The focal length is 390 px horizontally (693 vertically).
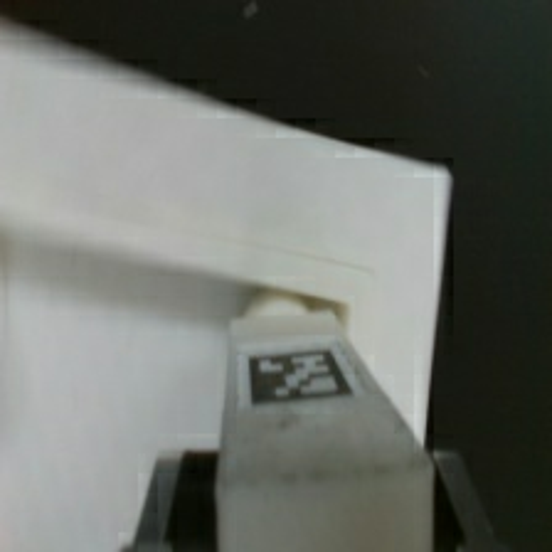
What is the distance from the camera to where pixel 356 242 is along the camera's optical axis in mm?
117

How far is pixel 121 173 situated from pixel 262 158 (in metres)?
0.040

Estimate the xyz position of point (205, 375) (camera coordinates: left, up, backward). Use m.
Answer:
(0.028, -0.022, -0.145)

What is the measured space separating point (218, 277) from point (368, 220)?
0.056 meters

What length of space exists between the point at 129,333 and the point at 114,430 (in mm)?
21

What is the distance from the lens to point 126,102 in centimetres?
11.1

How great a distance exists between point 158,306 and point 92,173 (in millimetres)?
39

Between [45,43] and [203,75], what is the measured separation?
5.4 centimetres

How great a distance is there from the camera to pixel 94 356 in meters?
0.142

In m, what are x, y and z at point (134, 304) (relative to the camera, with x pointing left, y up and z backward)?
(0.053, -0.007, -0.142)

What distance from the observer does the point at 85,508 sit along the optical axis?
146 mm

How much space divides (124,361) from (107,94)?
0.188ft

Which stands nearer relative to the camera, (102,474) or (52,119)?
(52,119)

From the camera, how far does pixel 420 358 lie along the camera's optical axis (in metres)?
0.120

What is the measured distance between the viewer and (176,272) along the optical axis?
5.57 inches

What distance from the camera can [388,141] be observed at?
0.470ft

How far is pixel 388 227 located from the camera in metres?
0.117

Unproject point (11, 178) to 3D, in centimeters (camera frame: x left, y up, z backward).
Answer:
(7.7, 1.5, -11.2)

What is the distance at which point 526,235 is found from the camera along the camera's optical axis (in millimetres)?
148
